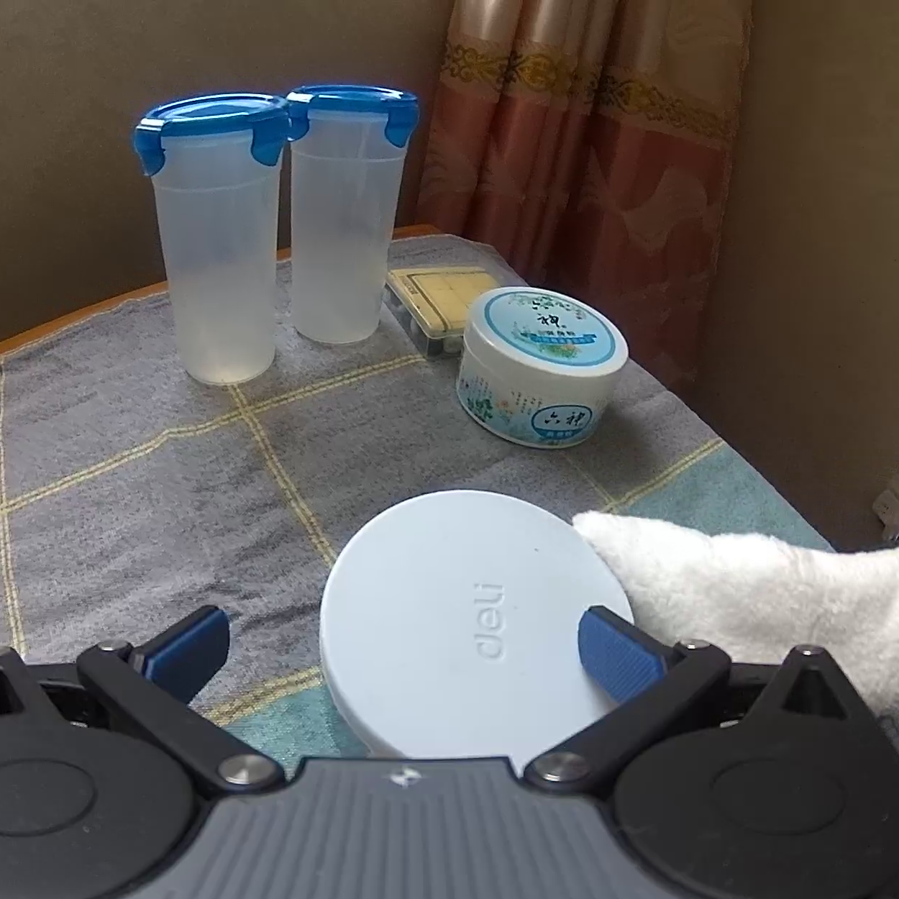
Q: If this photo were rotated 180 degrees, would the white towel near [755, 595] end up right of centre?
A: yes B: no
A: B
Q: Looking at a transparency of this image from its reverse side, is the white towel near [755, 595] to the left or right?
A: right B: left
A: B
